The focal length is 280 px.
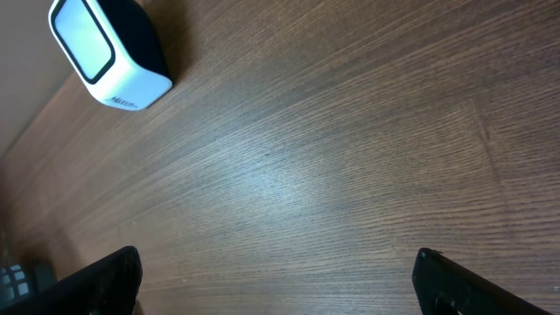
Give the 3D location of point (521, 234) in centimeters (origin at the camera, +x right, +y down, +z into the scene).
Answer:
(15.1, 4.8, 17.4)

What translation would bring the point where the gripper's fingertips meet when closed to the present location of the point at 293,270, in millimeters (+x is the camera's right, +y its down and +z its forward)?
(16, 73, 173)

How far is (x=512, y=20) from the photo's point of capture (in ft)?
0.555

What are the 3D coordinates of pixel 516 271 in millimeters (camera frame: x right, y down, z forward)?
(151, 72, 177)

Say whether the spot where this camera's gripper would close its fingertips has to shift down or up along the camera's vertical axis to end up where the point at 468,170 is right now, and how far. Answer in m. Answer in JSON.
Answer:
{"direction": "up", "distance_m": 0.026}

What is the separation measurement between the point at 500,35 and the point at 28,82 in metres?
0.669

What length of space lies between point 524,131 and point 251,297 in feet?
0.899

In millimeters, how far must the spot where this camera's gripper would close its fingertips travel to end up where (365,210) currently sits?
150

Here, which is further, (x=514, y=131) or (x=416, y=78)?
(x=416, y=78)

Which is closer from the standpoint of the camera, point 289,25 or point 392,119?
point 392,119

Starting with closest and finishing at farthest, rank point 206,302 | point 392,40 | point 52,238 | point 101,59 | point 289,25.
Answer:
point 392,40, point 289,25, point 101,59, point 206,302, point 52,238

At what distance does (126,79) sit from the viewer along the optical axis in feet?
0.999

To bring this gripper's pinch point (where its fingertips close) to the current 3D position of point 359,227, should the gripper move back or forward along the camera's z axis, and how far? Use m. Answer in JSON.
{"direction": "forward", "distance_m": 0.136}

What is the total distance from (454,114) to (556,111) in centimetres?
5.0

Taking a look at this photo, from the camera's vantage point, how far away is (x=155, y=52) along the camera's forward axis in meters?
0.328

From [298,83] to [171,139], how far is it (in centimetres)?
18.7

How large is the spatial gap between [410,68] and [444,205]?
0.324 ft

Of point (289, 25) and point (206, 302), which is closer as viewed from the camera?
point (289, 25)

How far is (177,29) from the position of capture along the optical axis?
1.090 ft

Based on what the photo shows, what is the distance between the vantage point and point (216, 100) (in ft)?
1.003

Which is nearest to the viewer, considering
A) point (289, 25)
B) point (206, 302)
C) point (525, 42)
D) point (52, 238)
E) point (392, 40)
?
point (525, 42)

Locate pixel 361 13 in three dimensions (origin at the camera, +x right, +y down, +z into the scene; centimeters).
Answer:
(6.5, -11.0, 21.7)

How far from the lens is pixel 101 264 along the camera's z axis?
0.251ft

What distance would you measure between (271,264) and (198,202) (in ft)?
0.377

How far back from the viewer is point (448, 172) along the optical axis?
19.3 cm

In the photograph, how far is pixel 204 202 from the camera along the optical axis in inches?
12.92

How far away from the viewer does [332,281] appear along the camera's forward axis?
9.72 inches
